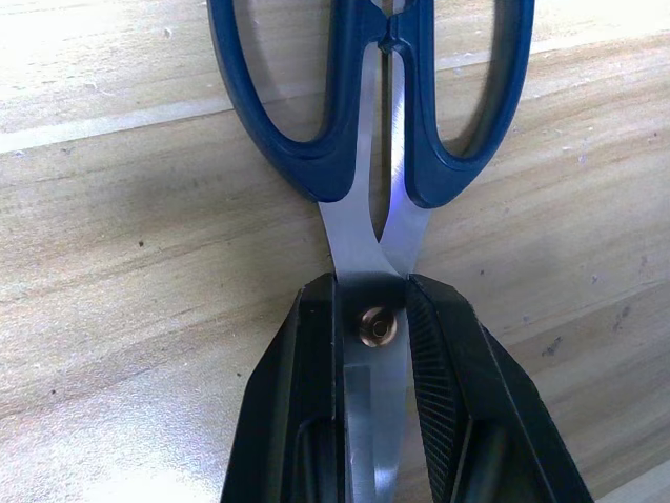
Question: Guess how far the spot at (168, 306) is from the lens. Measure in cm.
Answer: 9.6 centimeters

Question: How far into the scene is the dark blue-handled scissors at (367, 124), counting from the camera in cm?
Answer: 9.7 centimeters

Question: Work out how far the spot at (185, 428) is from the camera's viewpoint. Measure in cm.
Answer: 9.7 centimeters

Question: In this picture, how far from the camera is the spot at (321, 215) in cm?
Answer: 9.7 centimeters

Question: Quick one: the spot at (627, 114) or the spot at (120, 219), which is farther out from the camera?
Answer: the spot at (627, 114)

Question: What's the depth of the spot at (463, 216) in this frame in cm?
Answer: 11.4 centimeters

